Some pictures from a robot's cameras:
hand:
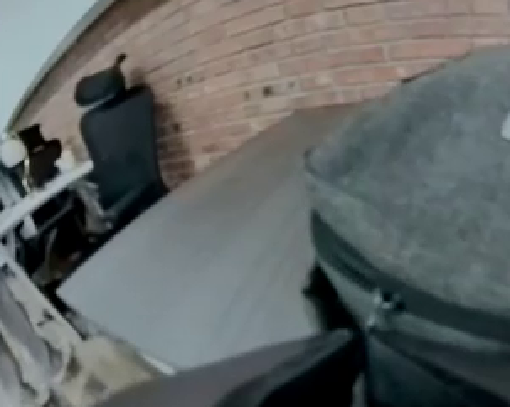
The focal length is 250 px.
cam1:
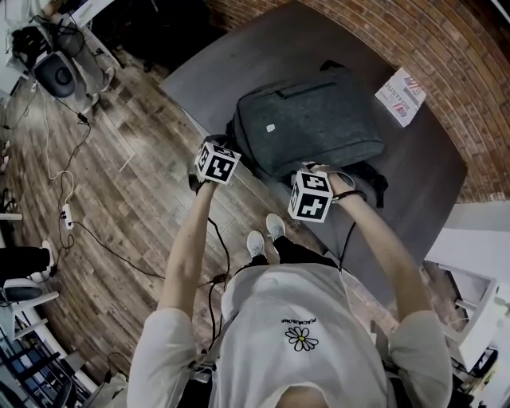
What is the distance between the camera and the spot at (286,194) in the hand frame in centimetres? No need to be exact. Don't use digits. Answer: Thirty-three centimetres
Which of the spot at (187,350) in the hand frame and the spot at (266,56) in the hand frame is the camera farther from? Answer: The spot at (266,56) in the hand frame
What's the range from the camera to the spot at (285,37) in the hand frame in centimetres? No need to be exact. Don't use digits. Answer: Seventy-four centimetres
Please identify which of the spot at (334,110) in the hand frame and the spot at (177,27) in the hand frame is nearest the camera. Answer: The spot at (334,110) in the hand frame
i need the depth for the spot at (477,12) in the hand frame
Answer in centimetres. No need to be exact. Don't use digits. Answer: Forty-one centimetres
